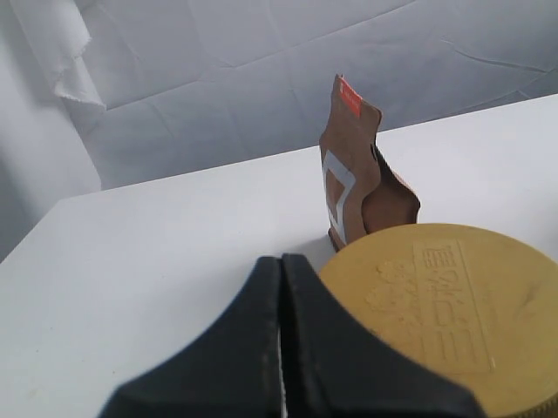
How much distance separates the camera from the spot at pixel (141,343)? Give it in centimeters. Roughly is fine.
About 39 centimeters
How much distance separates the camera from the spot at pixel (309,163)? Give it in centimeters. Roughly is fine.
About 61 centimeters
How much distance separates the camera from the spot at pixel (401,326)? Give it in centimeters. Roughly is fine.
About 17 centimeters
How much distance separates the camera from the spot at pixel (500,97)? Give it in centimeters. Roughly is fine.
About 84 centimeters
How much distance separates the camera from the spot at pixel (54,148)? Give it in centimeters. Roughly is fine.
About 78 centimeters
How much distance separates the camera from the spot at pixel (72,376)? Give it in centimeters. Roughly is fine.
About 38 centimeters
